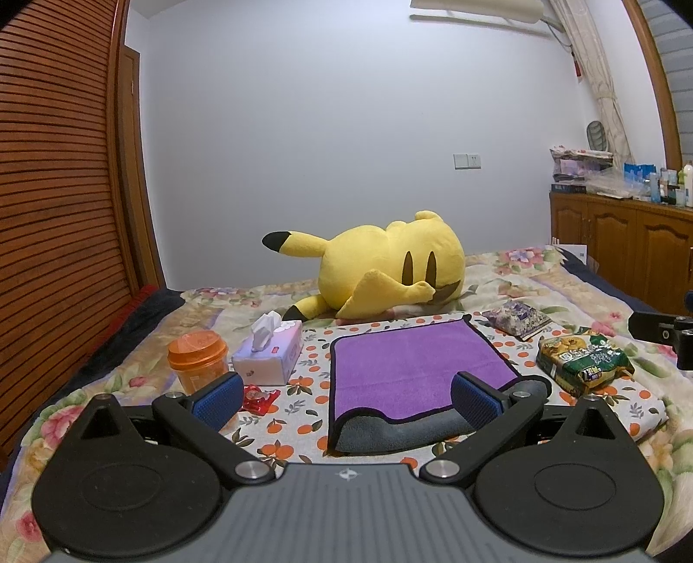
[INFO] the purple packet at pixel (x=516, y=318) depth (from camera): 59 centimetres
[INFO] the red wrapper at pixel (x=258, y=399) depth (from camera): 47 centimetres
[INFO] the green snack bag at pixel (x=583, y=362) depth (from camera): 39 centimetres
[INFO] the tissue box at pixel (x=271, y=355) depth (from camera): 51 centimetres
[INFO] the orange jar at pixel (x=197, y=364) depth (from camera): 36 centimetres
